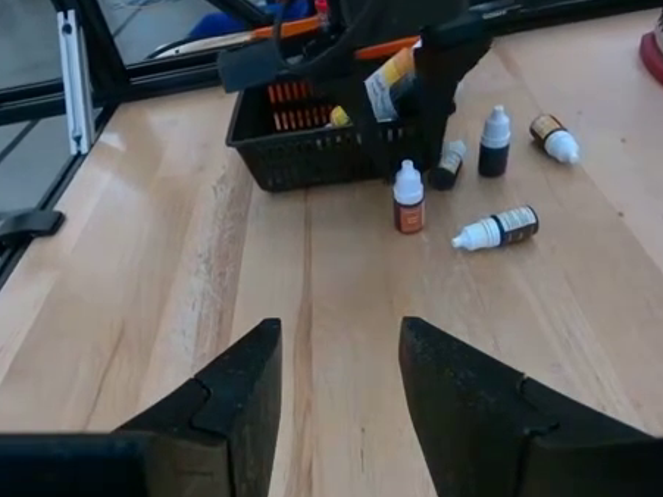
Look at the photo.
Say the depth of the spot at (190,288). (in centimeters)
30.9 centimetres.

Find the distance between the spot at (231,213) and the camera. (in centimeters)
36.5 centimetres.

the depth at the spot at (509,240), in centimeters?
28.7 centimetres.

How far from the camera would you say the spot at (96,277) is, in centimeters?
33.1 centimetres.

How far is the spot at (604,183) from where the picture was taken, in centimeters?
32.9 centimetres.

